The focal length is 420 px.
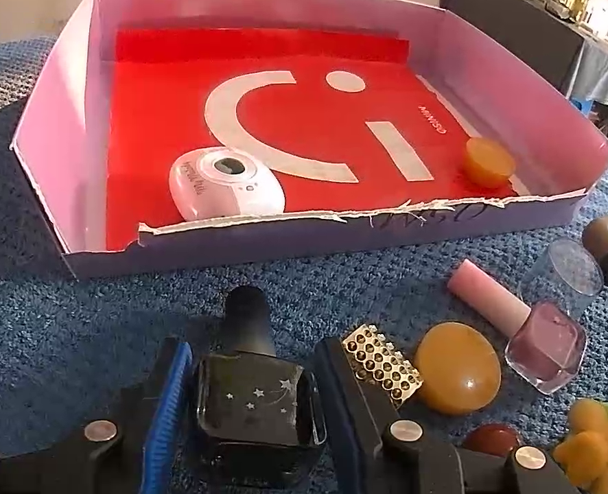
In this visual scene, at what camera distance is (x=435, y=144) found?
28.6 cm

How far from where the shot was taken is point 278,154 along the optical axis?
241mm

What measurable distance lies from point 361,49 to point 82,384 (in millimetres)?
335

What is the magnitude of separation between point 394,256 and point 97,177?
0.155 meters

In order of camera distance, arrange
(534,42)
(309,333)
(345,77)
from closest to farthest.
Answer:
(309,333) → (345,77) → (534,42)

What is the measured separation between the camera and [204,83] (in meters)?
0.281

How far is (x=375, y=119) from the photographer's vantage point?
0.968 feet

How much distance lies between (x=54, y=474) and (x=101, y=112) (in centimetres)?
23.1

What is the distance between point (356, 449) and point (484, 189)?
0.227m

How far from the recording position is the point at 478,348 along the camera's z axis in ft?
0.514

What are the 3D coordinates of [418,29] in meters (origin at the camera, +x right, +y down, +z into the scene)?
(0.113, -0.202, 0.352)

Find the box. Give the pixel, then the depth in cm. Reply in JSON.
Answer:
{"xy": [62, 92], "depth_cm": 16.4}

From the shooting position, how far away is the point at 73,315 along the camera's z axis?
146 millimetres

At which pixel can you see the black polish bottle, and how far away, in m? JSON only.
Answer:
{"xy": [252, 422], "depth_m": 0.097}

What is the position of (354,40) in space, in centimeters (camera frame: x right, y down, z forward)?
(4.8, -17.8, 33.6)

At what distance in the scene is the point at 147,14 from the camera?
27.0 centimetres

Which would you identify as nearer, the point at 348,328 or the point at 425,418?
the point at 425,418

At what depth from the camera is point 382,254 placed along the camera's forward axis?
20.5cm

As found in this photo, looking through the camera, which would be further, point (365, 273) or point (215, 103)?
point (215, 103)
